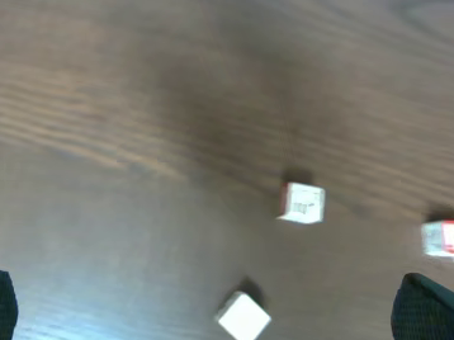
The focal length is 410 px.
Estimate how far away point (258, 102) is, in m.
0.420
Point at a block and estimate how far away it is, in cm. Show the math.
Position in the image: (244, 319)
Edges: (227, 303), (259, 334)
Size in the image = sqrt((259 - 227)^2 + (334 - 303)^2) = 45 px
True size ≈ 3.5 cm
Depth = focal length * true size / size in the image = 410 * 3.5 / 45 = 31.9 cm
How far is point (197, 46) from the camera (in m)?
0.429
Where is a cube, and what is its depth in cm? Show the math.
Position in the image: (449, 234)
Edges: (448, 221), (448, 255)
Size in the image = 255 - 221 = 34 px
True size ≈ 3.1 cm
Depth = focal length * true size / size in the image = 410 * 3.1 / 34 = 37.4 cm
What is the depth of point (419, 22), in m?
0.471
